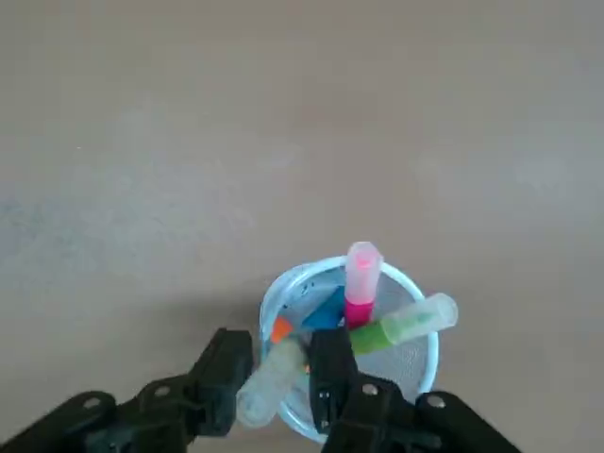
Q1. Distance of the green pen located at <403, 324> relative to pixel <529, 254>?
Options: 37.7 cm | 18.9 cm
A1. 18.9 cm

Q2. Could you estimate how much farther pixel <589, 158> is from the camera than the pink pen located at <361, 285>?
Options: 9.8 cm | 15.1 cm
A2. 15.1 cm

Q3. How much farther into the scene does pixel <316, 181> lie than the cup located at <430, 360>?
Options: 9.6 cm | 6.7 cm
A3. 9.6 cm

